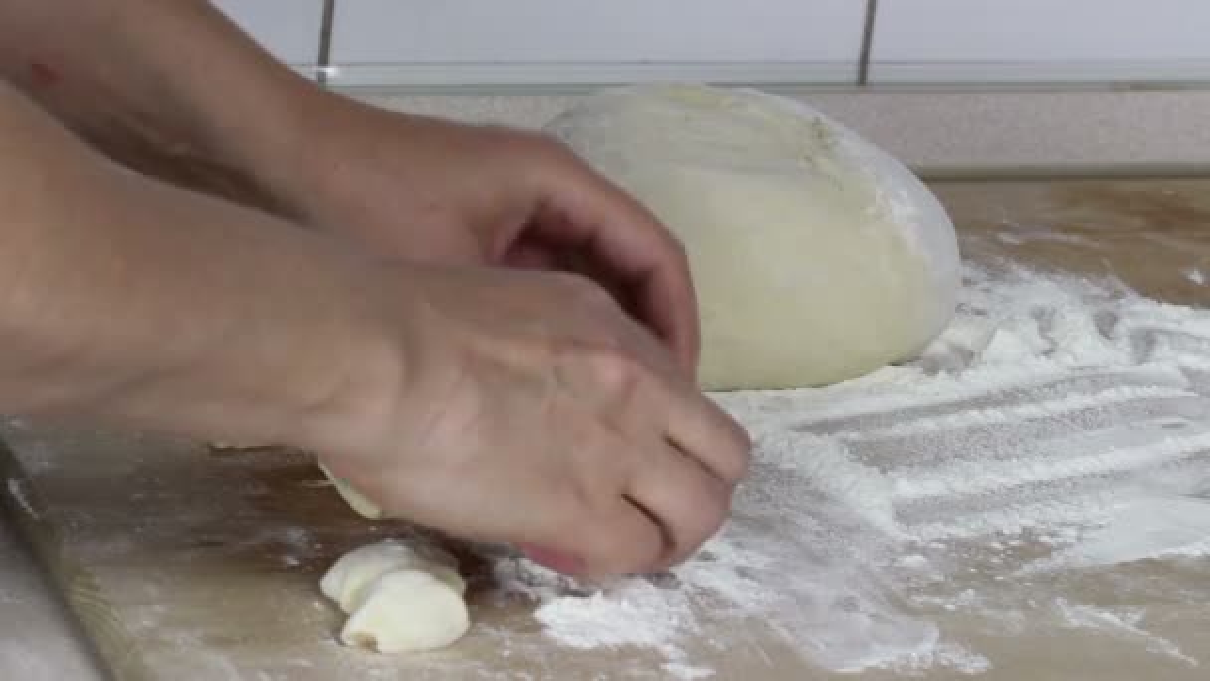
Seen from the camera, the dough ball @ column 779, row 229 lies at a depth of 159.9 cm.
